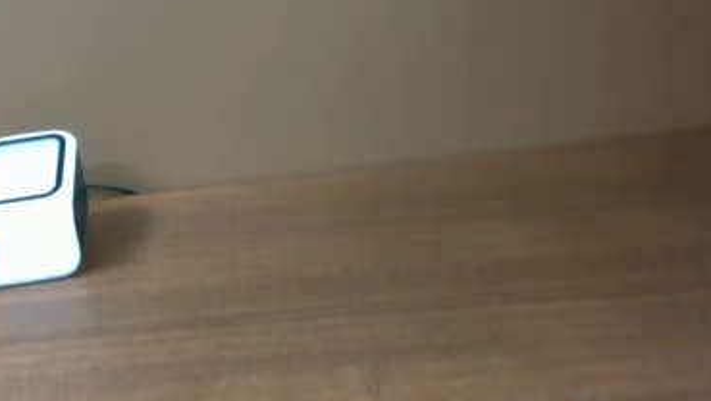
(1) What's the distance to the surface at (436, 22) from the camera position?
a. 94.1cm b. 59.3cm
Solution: b
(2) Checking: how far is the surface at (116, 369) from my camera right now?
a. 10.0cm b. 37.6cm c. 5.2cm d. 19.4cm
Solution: b
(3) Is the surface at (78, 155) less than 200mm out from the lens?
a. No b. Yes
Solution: a
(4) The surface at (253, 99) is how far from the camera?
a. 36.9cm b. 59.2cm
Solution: b
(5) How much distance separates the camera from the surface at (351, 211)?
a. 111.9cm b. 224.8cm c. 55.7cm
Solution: c
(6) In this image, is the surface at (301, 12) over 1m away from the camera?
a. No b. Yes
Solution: a
